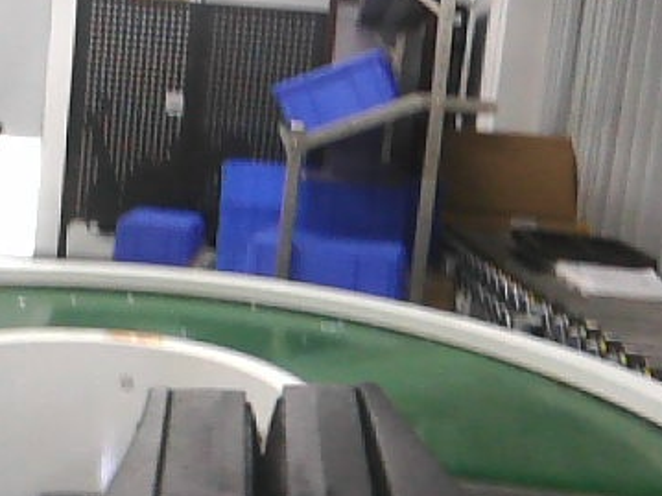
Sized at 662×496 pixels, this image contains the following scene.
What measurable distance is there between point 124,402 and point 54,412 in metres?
0.095

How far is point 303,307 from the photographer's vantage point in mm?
1741

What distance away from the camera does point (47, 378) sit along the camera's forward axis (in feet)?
4.042

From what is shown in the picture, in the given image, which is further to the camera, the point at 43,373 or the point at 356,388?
the point at 43,373

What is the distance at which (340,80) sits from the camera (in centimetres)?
268.2

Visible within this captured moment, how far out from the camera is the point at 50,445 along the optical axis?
1.239 metres

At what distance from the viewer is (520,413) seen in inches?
49.77

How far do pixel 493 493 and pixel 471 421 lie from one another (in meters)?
0.232

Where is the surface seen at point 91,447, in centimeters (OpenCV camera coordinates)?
(-33.0, 27.5, 125.5)

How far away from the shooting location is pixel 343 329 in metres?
1.638

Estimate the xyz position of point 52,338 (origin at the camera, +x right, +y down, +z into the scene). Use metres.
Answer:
(-0.384, 0.125, 1.246)

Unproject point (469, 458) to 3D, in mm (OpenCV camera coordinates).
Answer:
(156, 240, 1077)

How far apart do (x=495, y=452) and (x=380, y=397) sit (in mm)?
1026

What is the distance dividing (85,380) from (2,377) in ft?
0.363

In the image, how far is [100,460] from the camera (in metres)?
1.257

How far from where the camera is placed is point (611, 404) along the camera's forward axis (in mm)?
1358

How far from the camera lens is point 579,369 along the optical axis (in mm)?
1422

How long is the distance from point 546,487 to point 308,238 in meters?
1.721

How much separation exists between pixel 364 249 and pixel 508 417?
56.10 inches
